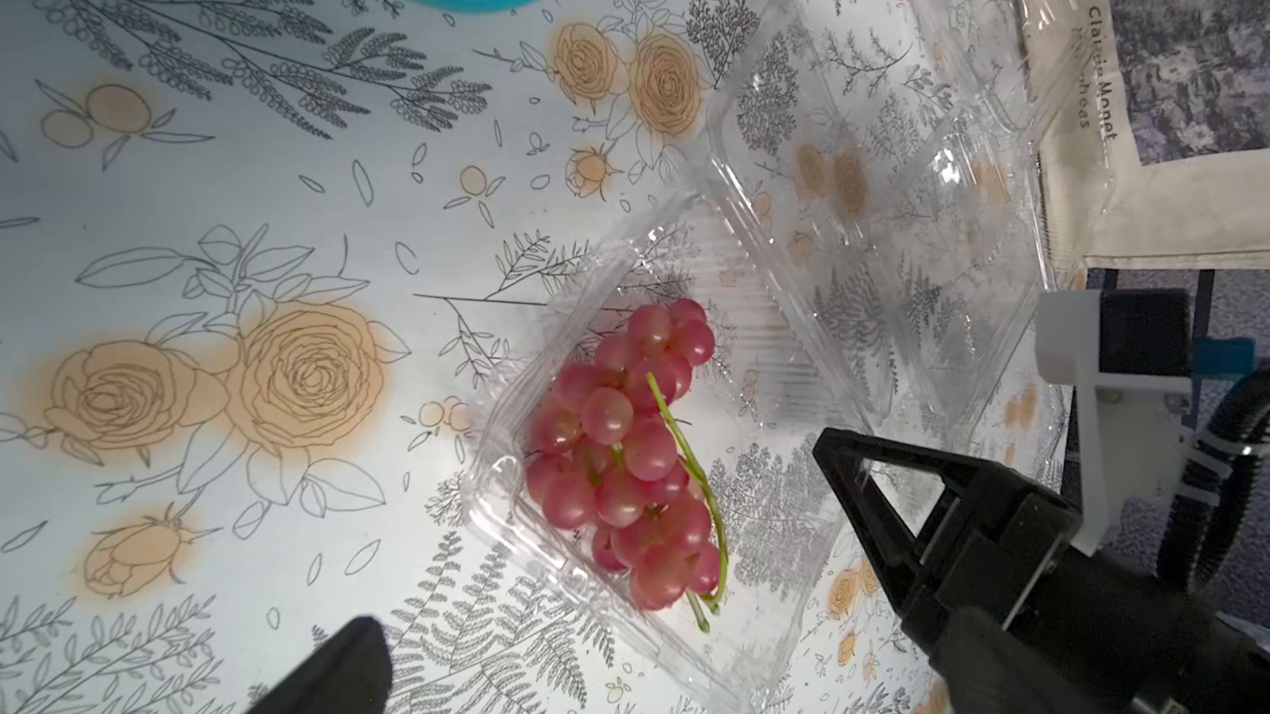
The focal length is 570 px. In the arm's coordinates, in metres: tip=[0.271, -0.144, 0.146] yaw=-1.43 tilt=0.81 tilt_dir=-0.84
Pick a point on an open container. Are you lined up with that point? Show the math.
Open container: at (725, 655)
Spot straight below the gripper: (405, 460)
Gap right in the picture: about 0.159 m
Gap up in the picture: about -0.128 m
Picture right, in the arm's axes = (cos(yaw), sin(yaw)) = (cos(-1.43), sin(-1.43)) = (0.140, -0.990)
Picture up, in the arm's axes = (-sin(yaw), cos(yaw)) = (0.990, 0.140)
Move = gap right * picture right + gap up * picture up = 0.159 * (0.140, -0.990) + (-0.128) * (0.990, 0.140) = (-0.104, -0.175) m
New position = tip + move = (0.271, -0.144) + (-0.104, -0.175) = (0.167, -0.319) m
Distance to move = sqrt((-0.104)^2 + (-0.175)^2) = 0.204 m
Lined up (within 0.02 m)? 0.204 >= 0.02, so no
